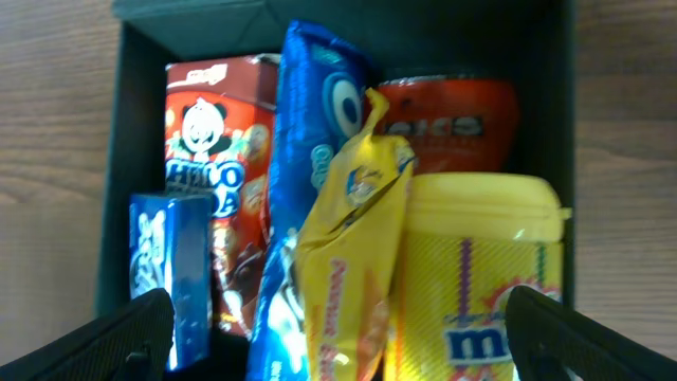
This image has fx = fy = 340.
in-plane offset from the gripper axis to the yellow lid @ (482, 205):
right by 4.4 cm and up by 2.4 cm
gripper tip distance to the yellow packet @ (349, 237):
2.6 cm
finger-to-red panda biscuit box @ (219, 112) gap:
11.6 cm
the blue cookie packet @ (170, 218) separation from fingertips:
9.1 cm
jaw tips to the yellow lid @ (482, 205) forward along the tool axis:
2.0 cm
